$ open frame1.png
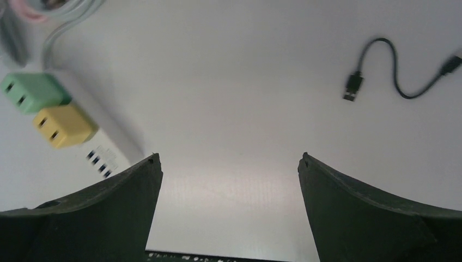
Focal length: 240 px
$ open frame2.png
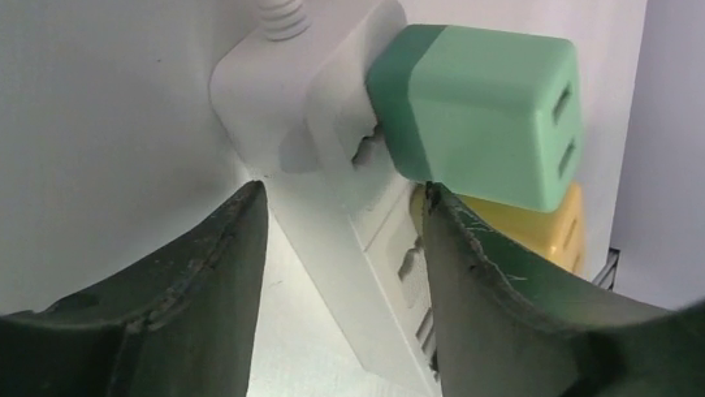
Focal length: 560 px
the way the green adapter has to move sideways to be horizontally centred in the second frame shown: left.
